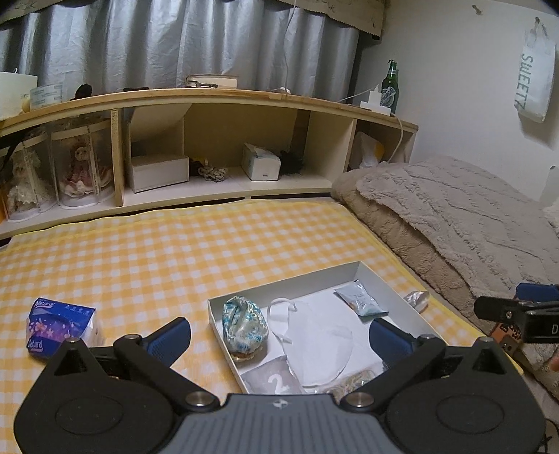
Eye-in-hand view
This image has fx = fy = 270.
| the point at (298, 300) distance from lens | 47.0 centimetres |
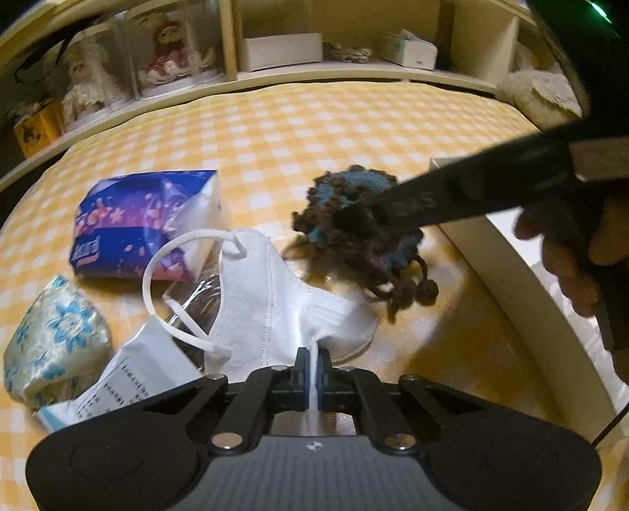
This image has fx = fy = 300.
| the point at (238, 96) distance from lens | 40.2 centimetres |
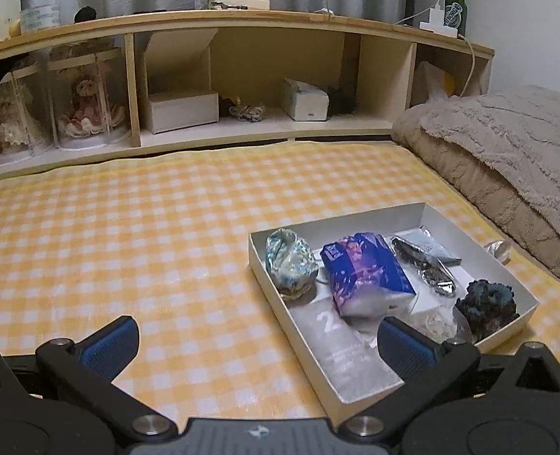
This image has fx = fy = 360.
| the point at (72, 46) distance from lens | 60.0 centimetres |
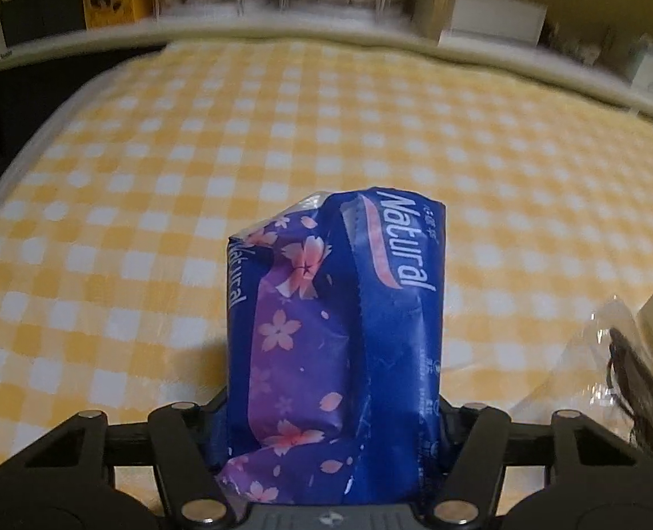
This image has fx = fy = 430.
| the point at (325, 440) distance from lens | 9.8 centimetres |
